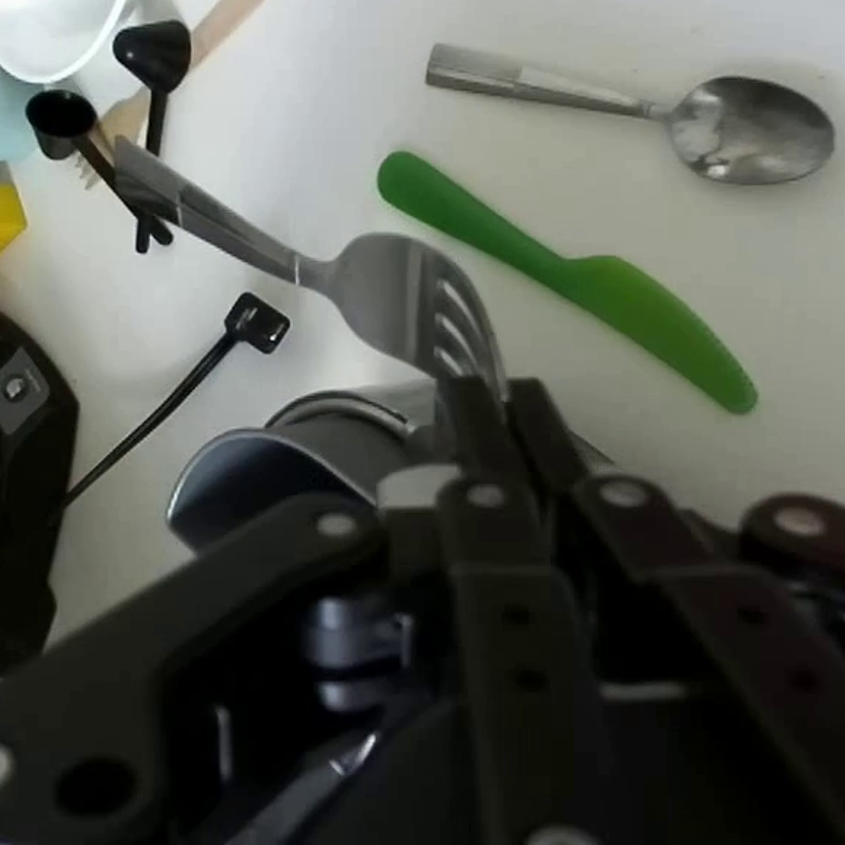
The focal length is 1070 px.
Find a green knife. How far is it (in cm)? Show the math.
Location: (595, 281)
Opposite edges: (386, 158), (751, 380)
Span in pixels = √((751 − 386)² + (380 − 158)²) = 427 px
Physical span ≈ 16.6 cm
Depth = focal length × physical span ÷ span in pixels = 1070 × 16.6 ÷ 427 = 41.6 cm
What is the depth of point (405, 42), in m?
0.44
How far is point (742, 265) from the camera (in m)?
0.35
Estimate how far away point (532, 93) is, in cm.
40.0
